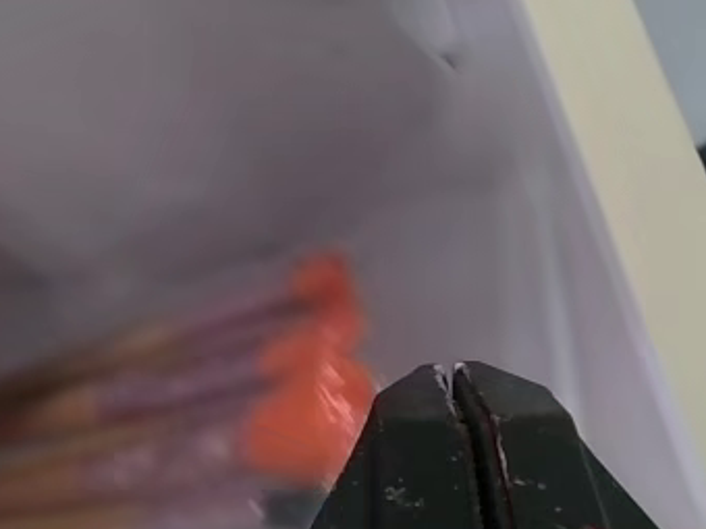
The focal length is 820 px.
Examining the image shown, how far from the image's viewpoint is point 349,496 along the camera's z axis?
0.07 meters

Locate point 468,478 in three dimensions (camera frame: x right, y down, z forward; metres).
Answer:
(0.010, 0.018, 0.068)

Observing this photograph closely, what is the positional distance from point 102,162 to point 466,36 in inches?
3.25

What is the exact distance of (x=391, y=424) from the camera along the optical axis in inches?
2.93

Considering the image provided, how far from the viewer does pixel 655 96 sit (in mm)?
493

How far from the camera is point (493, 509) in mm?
66

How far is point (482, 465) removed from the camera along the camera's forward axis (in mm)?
71

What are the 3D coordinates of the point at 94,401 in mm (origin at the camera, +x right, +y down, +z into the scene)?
(-54, 29, 172)

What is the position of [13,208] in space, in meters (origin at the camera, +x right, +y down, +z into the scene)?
(-0.073, -0.012, 0.179)

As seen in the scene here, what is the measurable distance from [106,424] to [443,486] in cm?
11.7

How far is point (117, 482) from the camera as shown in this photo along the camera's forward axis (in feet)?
0.52

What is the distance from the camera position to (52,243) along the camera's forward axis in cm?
19.7

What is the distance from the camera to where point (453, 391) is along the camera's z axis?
8.6cm

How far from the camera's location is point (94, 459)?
0.538 ft
